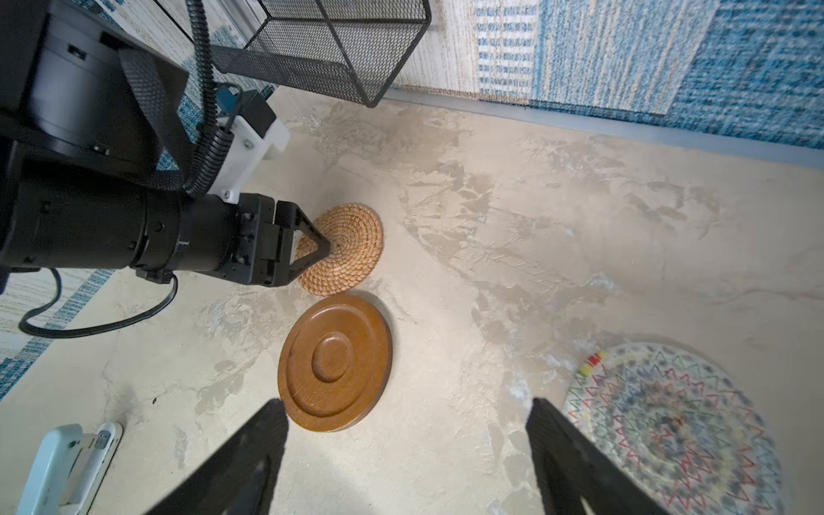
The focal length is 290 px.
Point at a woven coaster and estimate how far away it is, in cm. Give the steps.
Pixel: (347, 224)
Edges: (331, 295), (356, 203)
Size in pixels = sqrt((356 - 331)^2 + (295 - 203)^2) = 95 px
True size: about 10.4 cm
Depth = focal length * true size / size in pixels = 290 * 10.4 / 95 = 31.7 cm
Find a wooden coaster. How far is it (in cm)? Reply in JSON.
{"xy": [336, 355], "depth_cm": 26.3}
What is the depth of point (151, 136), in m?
0.154
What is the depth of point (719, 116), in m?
0.260
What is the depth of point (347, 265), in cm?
30.4
